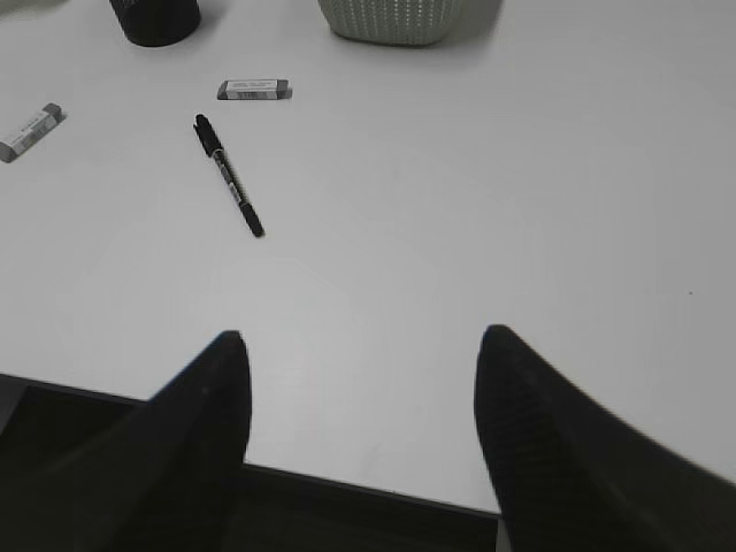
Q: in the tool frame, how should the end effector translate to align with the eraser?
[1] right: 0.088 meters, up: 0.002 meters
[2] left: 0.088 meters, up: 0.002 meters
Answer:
[2]
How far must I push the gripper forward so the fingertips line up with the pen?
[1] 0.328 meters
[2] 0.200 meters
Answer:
[1]
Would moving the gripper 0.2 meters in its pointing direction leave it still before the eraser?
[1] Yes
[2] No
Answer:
[1]
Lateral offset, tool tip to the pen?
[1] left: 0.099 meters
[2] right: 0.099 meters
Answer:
[1]
